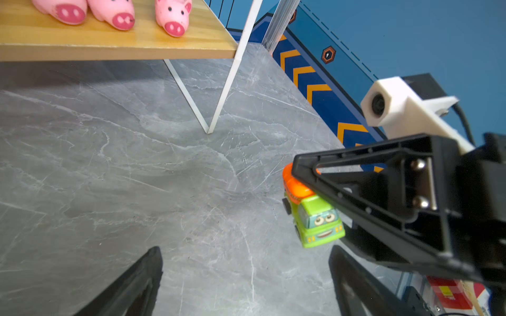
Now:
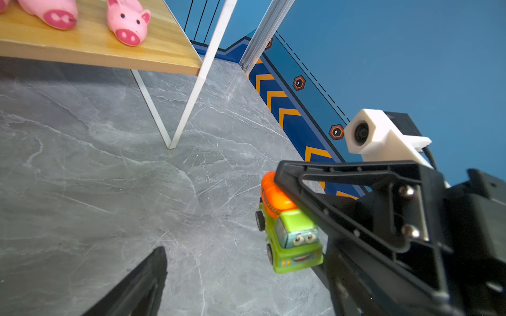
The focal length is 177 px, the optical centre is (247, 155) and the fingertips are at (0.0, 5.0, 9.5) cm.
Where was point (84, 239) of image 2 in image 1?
[151, 213]
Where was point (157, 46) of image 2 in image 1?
[197, 34]
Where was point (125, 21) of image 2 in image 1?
[172, 14]
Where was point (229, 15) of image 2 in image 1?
out of view
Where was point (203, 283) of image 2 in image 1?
[251, 251]
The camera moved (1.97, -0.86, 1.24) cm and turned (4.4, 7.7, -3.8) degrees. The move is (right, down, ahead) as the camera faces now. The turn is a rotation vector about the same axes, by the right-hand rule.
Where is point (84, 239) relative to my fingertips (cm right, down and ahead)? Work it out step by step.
Match in image 1: (151, 213)
Lens distortion: small
Corrected for the turn = (151, 213) rotated by (-4.4, -7.7, 3.8) degrees = (109, 226)
Shift in x = 109 - 84 = 25 px
Pixels from centre = 109 - 247 = -138 px
Depth = (focal length × move right - pixels from centre × move ahead) / shift = (177 × 1.97 - (-138) × 1.24) / 25 = (348.69 - (-171.12)) / 25 = 519.81 / 25 = 20.8 cm
Right of the camera ≈ -19.2 cm
Down from the camera ≈ 9.3 cm
From the fingertips = (right, down, depth) - fingertips = (-19.2, 9.3, 20.8) - (0.0, 5.0, 9.5) = (-19.2, 4.3, 11.3) cm
Between the fingers? no
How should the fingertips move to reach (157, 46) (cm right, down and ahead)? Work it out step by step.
Match in image 1: (197, 34)
Lens distortion: small
Corrected for the turn = (197, 34) rotated by (-4.4, -7.7, 3.8) degrees = (181, 44)
Shift in x = 181 - 157 = 24 px
Pixels from centre = 181 - 247 = -66 px
Depth = (focal length × move right - pixels from centre × move ahead) / shift = (177 × 1.97 - (-66) × 1.24) / 24 = (348.69 - (-81.84)) / 24 = 430.53 / 24 = 17.9 cm
Right of the camera ≈ -9.0 cm
Down from the camera ≈ -10.2 cm
From the fingertips = (right, down, depth) - fingertips = (-9.0, -10.2, 17.9) - (0.0, 5.0, 9.5) = (-9.0, -15.2, 8.4) cm
Between the fingers? no
